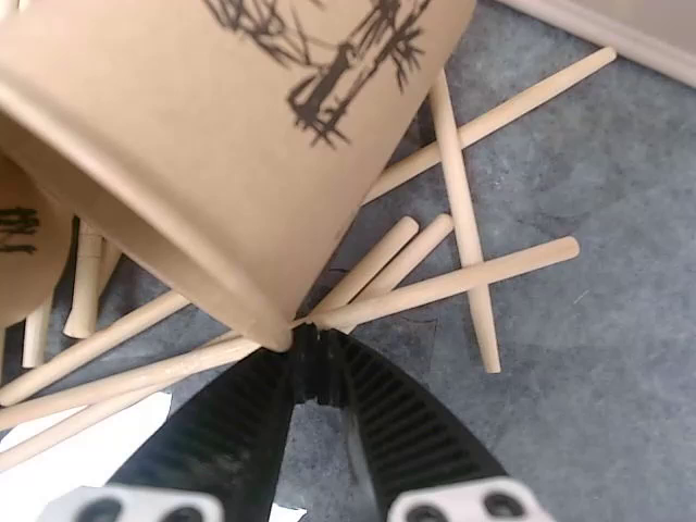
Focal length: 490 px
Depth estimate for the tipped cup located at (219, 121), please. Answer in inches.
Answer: Approx. 2.6 inches
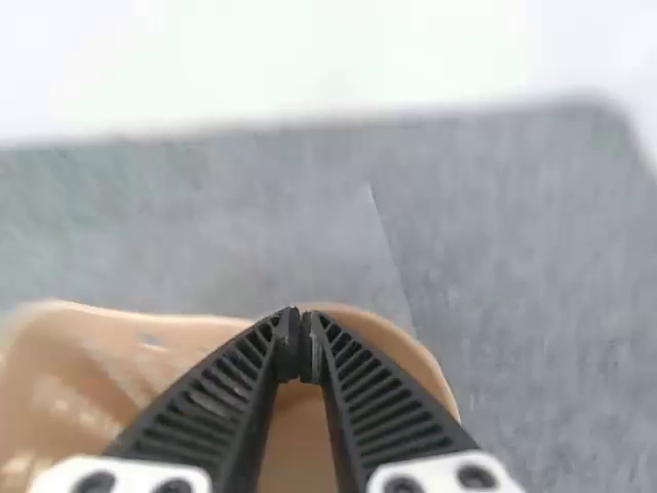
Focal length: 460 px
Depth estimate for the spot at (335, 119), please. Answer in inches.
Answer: Approx. 16.9 inches
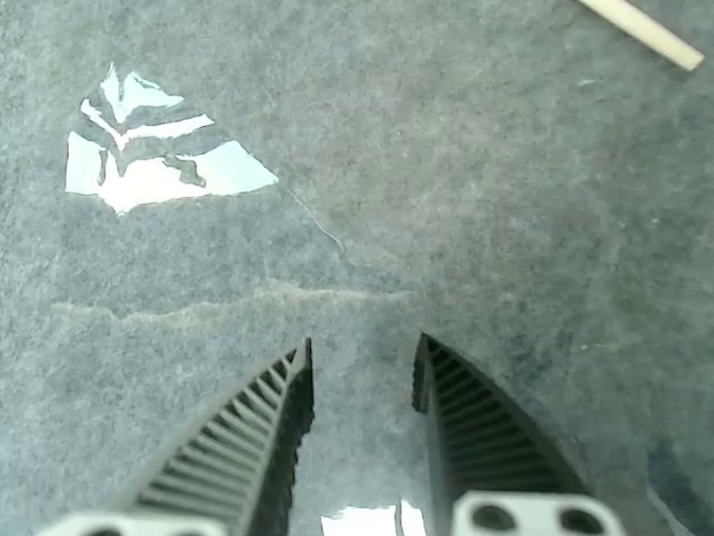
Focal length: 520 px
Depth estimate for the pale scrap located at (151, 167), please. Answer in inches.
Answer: Approx. 6.9 inches
